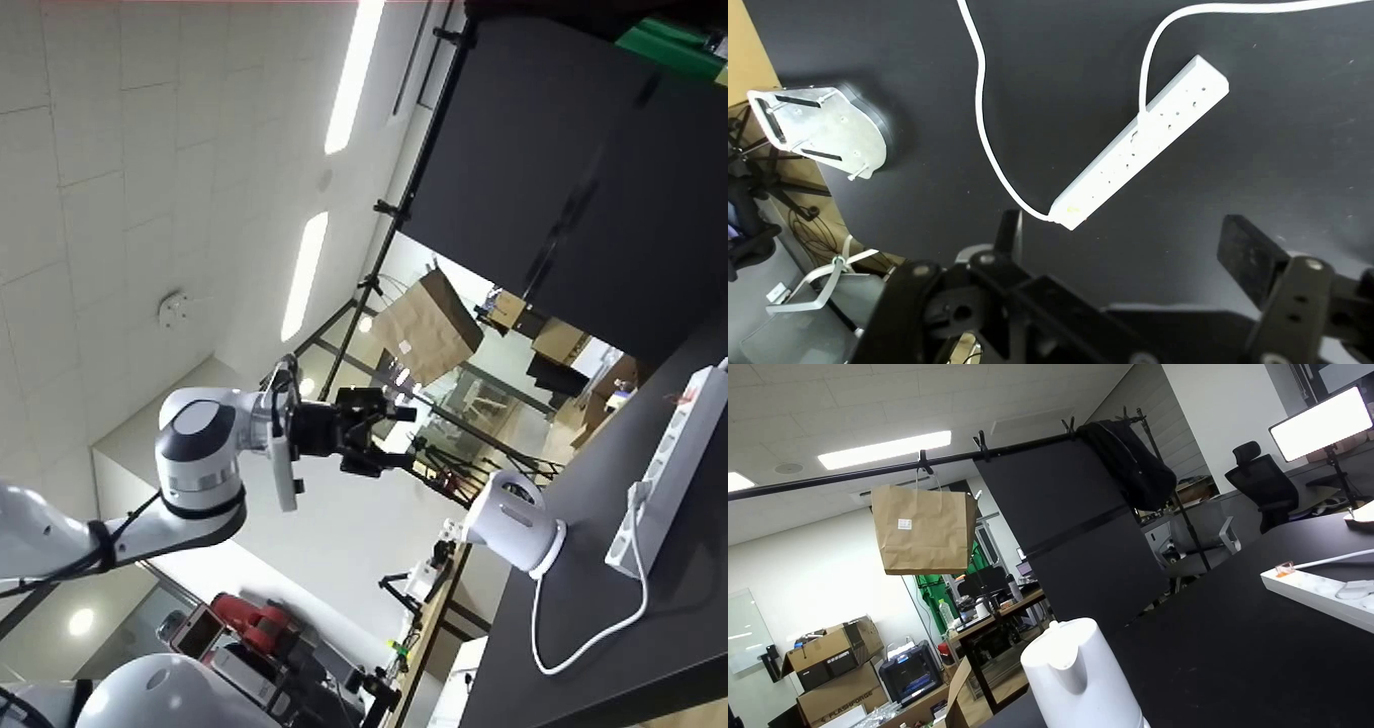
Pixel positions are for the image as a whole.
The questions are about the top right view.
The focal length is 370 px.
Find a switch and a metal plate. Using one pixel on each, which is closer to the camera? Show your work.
Switch: at (1073, 209), depth ≈ 59.3 cm
Metal plate: at (834, 131), depth ≈ 67.2 cm
Depths: 59.3 < 67.2
Answer: switch
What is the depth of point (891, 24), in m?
0.532
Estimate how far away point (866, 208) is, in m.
0.816
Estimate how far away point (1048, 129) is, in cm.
56.1
